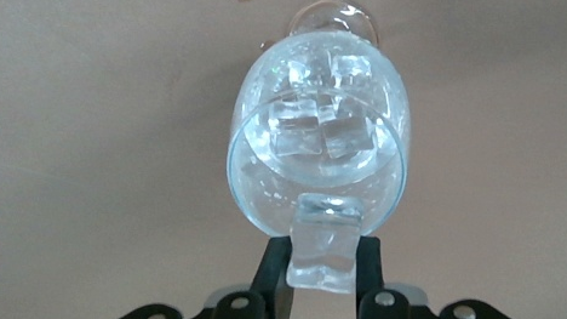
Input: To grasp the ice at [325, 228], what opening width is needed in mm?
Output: That'd be about 22 millimeters.
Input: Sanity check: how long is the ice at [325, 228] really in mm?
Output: I'd say 31 millimeters.
